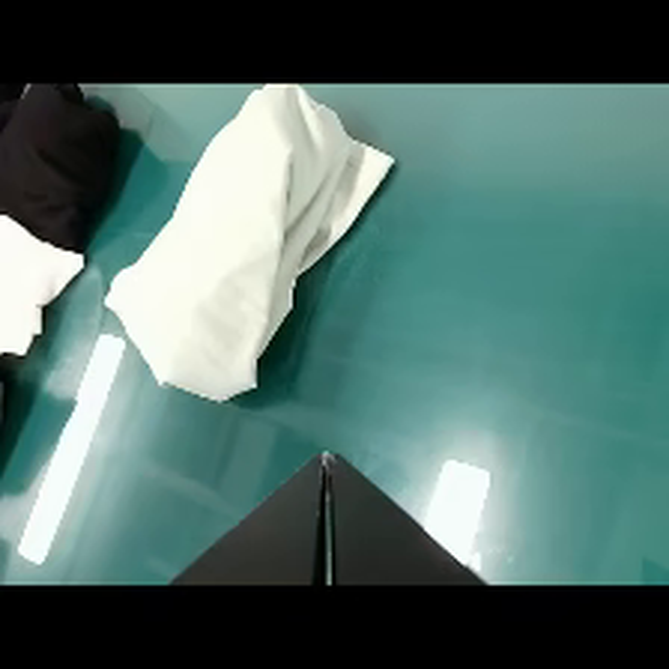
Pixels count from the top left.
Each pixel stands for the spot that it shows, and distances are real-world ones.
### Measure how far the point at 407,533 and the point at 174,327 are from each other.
roughly 37.1 centimeters

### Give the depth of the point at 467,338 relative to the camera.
roughly 48.1 centimeters

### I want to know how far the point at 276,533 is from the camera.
roughly 12.2 centimeters

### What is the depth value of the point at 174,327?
roughly 47.6 centimeters

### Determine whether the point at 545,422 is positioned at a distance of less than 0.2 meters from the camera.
no

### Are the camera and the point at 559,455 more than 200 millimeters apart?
yes

